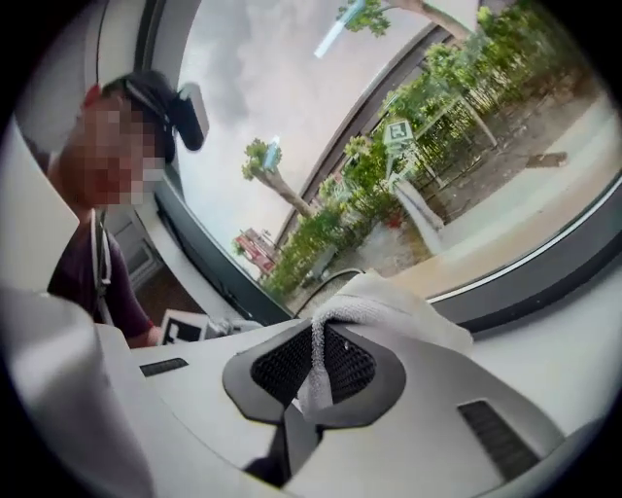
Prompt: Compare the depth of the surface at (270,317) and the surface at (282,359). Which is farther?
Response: The surface at (270,317) is further away.

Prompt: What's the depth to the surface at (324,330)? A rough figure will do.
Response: Around 9 cm.

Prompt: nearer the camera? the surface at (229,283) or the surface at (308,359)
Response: The closer one is the surface at (308,359).

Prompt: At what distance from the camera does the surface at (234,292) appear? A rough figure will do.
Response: The camera is 67 cm from the surface at (234,292).

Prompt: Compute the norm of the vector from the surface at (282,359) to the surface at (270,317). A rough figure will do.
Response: It's about 73 cm.

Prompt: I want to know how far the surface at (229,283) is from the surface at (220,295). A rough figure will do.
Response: Estimated: 86 cm.

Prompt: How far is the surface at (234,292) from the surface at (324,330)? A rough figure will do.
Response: Straight line: 73 cm.

